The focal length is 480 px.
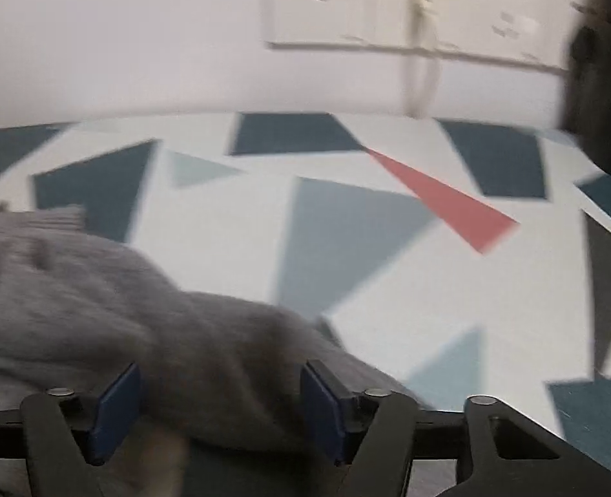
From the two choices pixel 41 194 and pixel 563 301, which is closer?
pixel 563 301

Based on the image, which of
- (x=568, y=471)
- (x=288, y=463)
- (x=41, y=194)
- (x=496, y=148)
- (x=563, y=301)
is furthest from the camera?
(x=496, y=148)

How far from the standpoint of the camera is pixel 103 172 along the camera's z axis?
36.2 centimetres

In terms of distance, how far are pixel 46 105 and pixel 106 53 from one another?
0.294 feet

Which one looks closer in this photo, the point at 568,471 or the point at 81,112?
the point at 568,471

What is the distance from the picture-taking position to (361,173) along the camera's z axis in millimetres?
370

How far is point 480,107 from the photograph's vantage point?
45.0 cm

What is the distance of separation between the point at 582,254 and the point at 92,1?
454mm

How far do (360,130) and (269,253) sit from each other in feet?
0.576

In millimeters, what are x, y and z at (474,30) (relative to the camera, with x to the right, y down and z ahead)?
(163, -197, 395)

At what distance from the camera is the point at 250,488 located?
0.169 meters

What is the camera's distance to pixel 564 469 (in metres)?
0.067

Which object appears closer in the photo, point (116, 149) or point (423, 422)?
point (423, 422)

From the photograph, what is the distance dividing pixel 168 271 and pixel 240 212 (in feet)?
0.233

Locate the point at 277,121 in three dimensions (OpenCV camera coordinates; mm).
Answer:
(-23, -115, 430)

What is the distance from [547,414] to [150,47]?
0.420 m

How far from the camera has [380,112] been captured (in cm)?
45.4

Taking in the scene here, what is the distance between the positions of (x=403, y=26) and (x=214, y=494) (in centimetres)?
39.0

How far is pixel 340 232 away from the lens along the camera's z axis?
1.041ft

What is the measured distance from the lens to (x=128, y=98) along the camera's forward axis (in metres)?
0.432

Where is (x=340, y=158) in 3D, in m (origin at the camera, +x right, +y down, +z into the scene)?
(0.029, -0.071, 0.384)

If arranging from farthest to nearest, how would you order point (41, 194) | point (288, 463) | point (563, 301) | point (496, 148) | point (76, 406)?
point (496, 148)
point (41, 194)
point (563, 301)
point (288, 463)
point (76, 406)

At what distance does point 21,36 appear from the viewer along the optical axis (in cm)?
37.6
